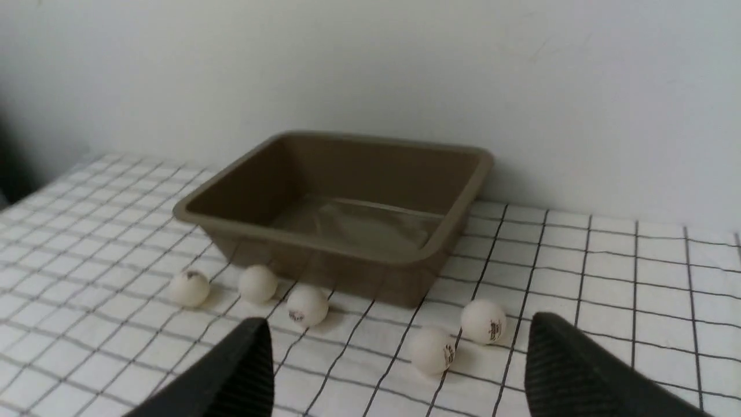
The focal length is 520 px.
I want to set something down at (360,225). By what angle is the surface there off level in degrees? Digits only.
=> 1
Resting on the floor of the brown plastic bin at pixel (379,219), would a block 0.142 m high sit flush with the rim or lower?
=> no
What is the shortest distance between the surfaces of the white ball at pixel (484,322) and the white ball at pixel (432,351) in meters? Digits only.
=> 0.020
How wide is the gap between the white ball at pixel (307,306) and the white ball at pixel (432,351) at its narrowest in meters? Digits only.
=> 0.097
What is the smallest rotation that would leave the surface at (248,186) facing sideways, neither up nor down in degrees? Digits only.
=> 13
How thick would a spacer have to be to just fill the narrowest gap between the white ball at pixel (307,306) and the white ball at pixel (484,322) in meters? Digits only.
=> 0.133
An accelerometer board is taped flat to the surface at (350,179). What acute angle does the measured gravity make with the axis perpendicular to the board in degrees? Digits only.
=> 85
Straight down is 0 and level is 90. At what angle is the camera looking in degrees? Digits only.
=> 59
